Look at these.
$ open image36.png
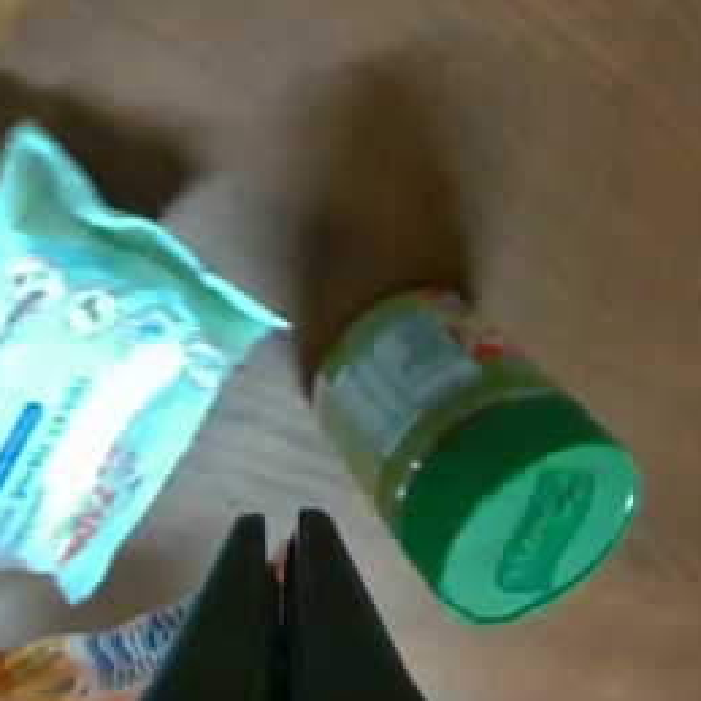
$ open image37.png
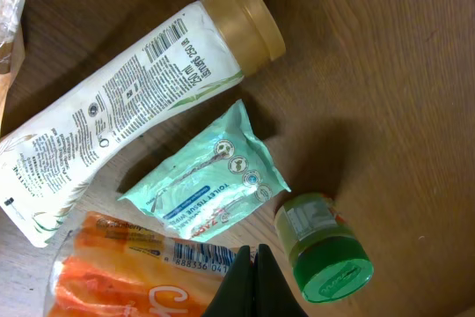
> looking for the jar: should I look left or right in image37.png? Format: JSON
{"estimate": "right"}
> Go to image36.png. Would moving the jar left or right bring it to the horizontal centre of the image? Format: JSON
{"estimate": "left"}
